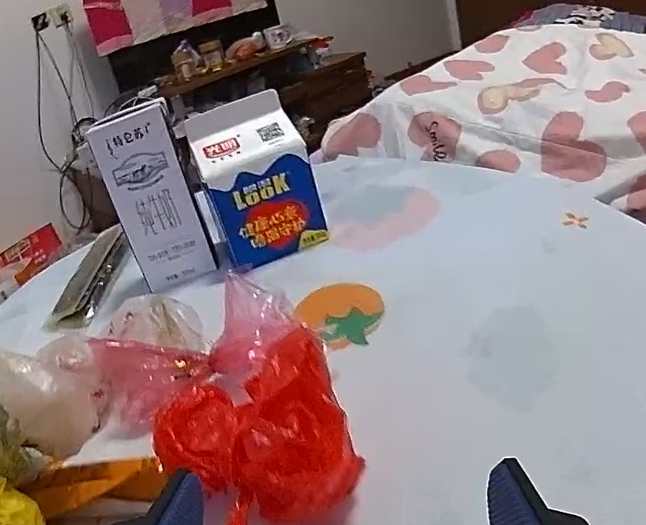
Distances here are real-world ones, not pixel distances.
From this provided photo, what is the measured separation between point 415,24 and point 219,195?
368.8 centimetres

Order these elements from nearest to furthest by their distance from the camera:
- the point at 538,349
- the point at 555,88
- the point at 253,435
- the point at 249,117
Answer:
the point at 253,435 < the point at 538,349 < the point at 249,117 < the point at 555,88

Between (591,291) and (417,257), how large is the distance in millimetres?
109

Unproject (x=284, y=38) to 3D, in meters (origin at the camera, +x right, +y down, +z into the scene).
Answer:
(-0.180, -1.034, 2.183)

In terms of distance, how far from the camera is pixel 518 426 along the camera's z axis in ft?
0.617

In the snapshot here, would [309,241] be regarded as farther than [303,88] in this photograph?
No

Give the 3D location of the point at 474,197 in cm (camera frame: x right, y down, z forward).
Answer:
(10.8, -4.9, 35.6)

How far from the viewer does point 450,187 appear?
14.91 inches

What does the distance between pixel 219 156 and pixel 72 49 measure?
1.965 metres

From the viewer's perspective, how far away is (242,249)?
0.349 m

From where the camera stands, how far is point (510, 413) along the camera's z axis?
195 millimetres

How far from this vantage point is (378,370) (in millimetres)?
238

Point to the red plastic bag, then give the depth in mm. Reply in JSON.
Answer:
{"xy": [271, 435], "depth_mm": 156}

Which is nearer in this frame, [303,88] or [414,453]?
[414,453]

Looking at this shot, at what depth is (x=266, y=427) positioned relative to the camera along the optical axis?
157 mm

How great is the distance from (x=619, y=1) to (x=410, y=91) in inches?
103.19

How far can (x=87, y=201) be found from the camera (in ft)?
6.396

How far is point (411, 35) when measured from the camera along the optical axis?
3477 mm
